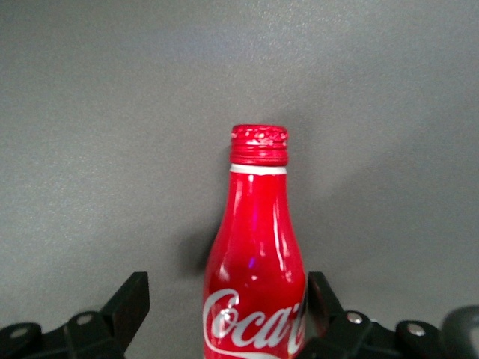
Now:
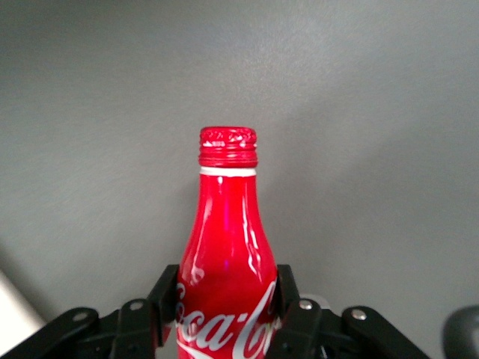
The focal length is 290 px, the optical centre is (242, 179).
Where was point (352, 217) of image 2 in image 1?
[419, 222]
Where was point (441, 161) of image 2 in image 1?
out of view
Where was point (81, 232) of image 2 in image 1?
[46, 251]
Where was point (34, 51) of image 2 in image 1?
out of view
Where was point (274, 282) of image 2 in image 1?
moved
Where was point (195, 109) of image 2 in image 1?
[194, 75]
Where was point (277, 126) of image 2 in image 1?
[311, 96]
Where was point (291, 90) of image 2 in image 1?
[330, 43]
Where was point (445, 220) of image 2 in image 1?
out of view
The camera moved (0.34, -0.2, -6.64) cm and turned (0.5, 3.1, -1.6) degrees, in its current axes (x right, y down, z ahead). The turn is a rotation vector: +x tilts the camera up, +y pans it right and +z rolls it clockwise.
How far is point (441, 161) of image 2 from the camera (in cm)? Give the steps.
In image 1: out of view, so can't triangulate
Depth ≈ 24.3 cm
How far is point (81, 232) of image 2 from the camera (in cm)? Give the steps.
In image 1: (46, 251)
Lens distortion: small
Without the rotation = (46, 251) rotated by (-0.5, -3.1, 1.6) degrees = (20, 251)
Shift in x = 20 - 81 = -61 px
Pixels from centre = 20 - 242 = -222 px
Depth = (focal length · move right - pixels from centre · move ahead) / shift = (290 · 0.34 - (-222) · (-6.64)) / (-61) = (98.6 - 1474.08) / (-61) = -1375.48 / (-61) = 22.5 cm
